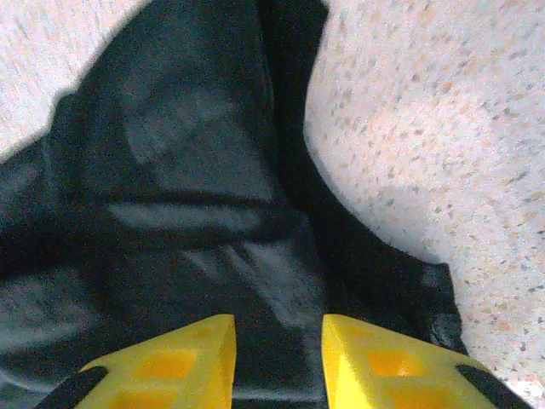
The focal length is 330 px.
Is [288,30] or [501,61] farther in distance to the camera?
[288,30]

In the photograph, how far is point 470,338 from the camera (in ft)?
0.47

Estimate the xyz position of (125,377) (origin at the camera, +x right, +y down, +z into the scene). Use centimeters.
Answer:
(-2.7, 3.1, 6.1)

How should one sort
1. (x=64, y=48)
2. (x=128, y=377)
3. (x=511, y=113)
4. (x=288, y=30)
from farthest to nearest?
1. (x=64, y=48)
2. (x=288, y=30)
3. (x=511, y=113)
4. (x=128, y=377)

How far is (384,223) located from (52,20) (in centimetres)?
25.2

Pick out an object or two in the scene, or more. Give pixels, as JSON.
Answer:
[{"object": "t-shirt", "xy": [187, 169]}]

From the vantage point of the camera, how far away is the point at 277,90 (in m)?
0.17

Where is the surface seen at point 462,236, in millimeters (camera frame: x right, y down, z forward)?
(82, 12, 144)

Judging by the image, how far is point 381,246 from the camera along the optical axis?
15.4 cm

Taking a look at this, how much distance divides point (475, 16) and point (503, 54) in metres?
0.02

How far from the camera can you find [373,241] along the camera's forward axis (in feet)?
0.51

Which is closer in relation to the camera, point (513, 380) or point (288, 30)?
point (513, 380)

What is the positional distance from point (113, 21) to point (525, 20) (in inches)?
8.62

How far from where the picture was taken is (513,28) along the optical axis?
0.452 feet

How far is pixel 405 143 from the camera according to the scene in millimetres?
151

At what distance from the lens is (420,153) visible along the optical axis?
0.491 ft

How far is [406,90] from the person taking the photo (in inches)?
5.95

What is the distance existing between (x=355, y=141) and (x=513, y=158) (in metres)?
0.07
